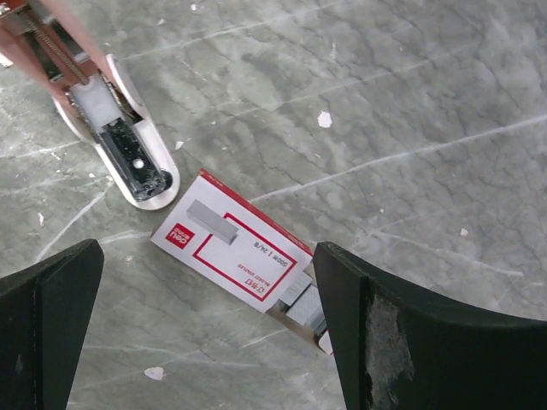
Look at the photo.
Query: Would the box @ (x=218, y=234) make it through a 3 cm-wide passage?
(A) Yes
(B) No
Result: (B) No
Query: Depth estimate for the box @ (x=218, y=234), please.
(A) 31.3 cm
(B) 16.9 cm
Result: (B) 16.9 cm
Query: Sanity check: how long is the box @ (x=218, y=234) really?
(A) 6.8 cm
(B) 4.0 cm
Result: (A) 6.8 cm
